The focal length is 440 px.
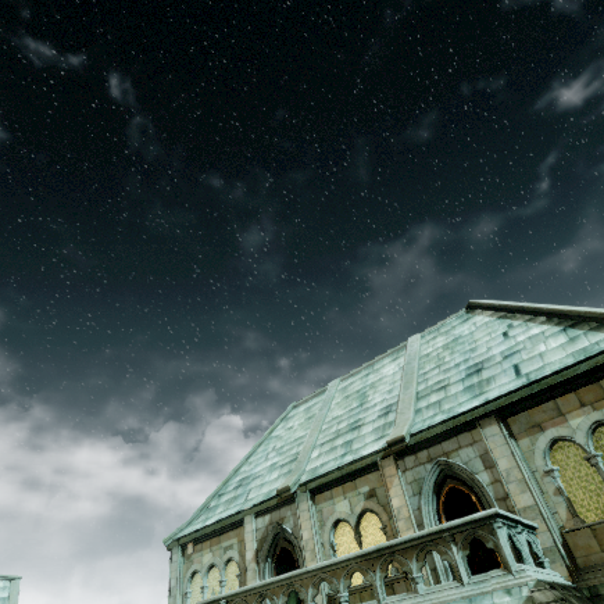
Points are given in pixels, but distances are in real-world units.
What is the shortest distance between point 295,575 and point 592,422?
7967 millimetres

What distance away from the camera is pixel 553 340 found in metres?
13.0

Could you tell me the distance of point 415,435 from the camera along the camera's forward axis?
13074 mm

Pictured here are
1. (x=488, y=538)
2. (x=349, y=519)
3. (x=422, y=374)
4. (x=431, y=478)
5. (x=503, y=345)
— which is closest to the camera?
(x=488, y=538)

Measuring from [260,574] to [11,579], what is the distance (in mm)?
32442

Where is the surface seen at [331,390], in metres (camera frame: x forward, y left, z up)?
(20.71, -1.26, -4.18)

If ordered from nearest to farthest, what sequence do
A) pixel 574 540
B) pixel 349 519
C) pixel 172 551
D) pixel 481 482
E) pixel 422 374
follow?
pixel 574 540
pixel 481 482
pixel 349 519
pixel 422 374
pixel 172 551

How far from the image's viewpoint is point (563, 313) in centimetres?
1348

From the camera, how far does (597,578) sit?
30.8ft

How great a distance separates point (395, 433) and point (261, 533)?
623 cm

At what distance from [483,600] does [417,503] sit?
4.11 meters

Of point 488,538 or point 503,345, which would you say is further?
point 503,345

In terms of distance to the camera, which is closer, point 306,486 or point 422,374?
point 306,486

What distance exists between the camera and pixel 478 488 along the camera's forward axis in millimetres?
11599

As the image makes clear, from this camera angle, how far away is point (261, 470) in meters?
18.8

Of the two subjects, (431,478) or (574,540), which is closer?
(574,540)

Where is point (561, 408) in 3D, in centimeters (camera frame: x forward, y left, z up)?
(1128, -623, -263)

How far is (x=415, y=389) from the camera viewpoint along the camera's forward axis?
15.5 metres

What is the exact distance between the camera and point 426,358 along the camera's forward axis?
17290 millimetres

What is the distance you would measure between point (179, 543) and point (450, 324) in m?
14.2

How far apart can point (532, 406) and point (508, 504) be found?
2.46 m

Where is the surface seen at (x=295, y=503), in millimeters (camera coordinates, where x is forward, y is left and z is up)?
(15016, 293, -6839)

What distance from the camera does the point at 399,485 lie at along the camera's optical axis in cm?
1290
